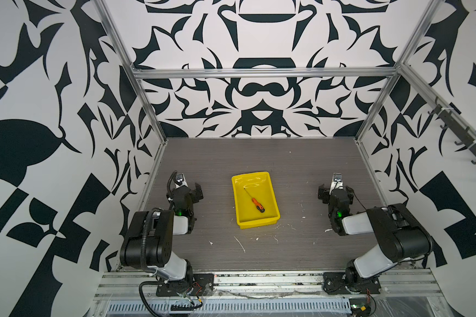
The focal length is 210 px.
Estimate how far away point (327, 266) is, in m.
0.81
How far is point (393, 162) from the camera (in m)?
0.99
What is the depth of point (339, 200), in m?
0.73
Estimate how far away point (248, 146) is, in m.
1.26
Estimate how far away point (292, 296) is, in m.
0.73
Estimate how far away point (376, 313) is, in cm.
69.9
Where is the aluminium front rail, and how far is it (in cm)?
(420, 284), 76.5 cm
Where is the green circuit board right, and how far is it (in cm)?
(360, 309), 71.3 cm
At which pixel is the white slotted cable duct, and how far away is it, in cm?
(323, 305), 71.6 cm
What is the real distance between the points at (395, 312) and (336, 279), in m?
0.20
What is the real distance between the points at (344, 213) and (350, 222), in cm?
8.7
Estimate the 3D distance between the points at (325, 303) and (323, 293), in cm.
2.9
